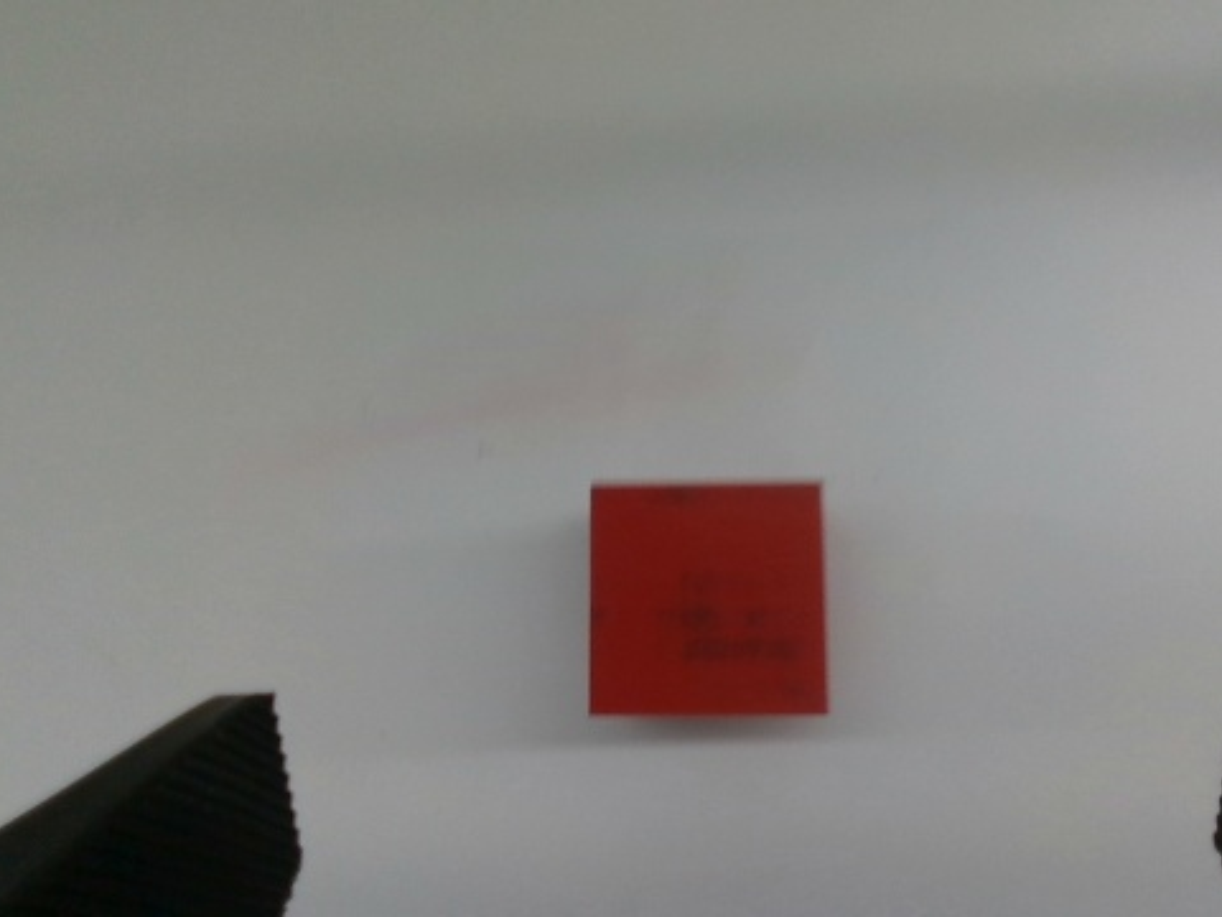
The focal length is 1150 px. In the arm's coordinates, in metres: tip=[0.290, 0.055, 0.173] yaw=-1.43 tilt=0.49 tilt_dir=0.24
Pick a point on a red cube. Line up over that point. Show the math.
Red cube: at (709, 599)
Spot straight below the gripper: (786, 679)
Gap right in the image ≈ -0.018 m
Gap up in the image ≈ 0.018 m
Image right, in the arm's axes = (cos(yaw), sin(yaw)) = (cos(-1.43), sin(-1.43)) = (0.140, -0.990)
Image up, in the arm's axes = (-sin(yaw), cos(yaw)) = (0.990, 0.140)
Move = gap right · image right + gap up · image up = -0.018 · (0.140, -0.990) + 0.018 · (0.990, 0.140) = (0.015, 0.020) m
New position = tip + move = (0.290, 0.055) + (0.015, 0.020) = (0.305, 0.075) m
Distance to move = √(0.015² + 0.020²) = 0.025 m
Lined up before the move (within 0.02 m)? 0.025 ≥ 0.02, so no
